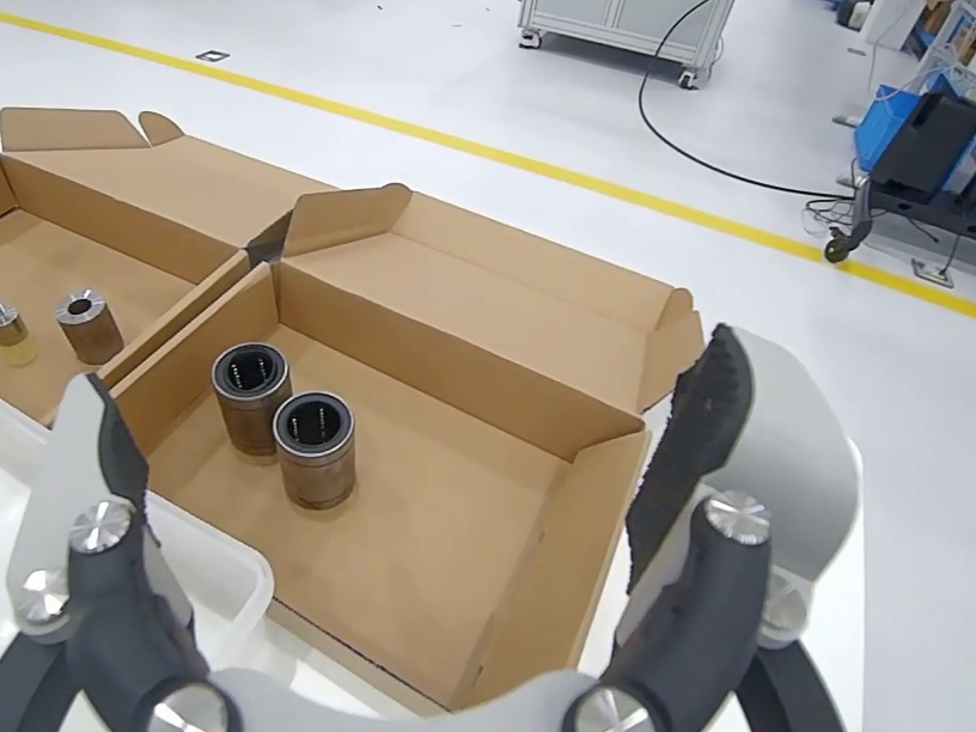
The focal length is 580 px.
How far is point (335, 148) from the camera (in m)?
1.961
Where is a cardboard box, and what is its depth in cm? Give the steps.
Location: (455, 579)
Endpoints: (131, 373), (599, 596)
Size in pixels = sqrt((599 - 131)^2 + (596 - 373)^2) = 518 px
True size ≈ 33.3 cm
Depth = focal length * true size / size in pixels = 580 * 33.3 / 518 = 37.3 cm
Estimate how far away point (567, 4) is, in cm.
274.4
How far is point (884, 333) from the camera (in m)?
1.565
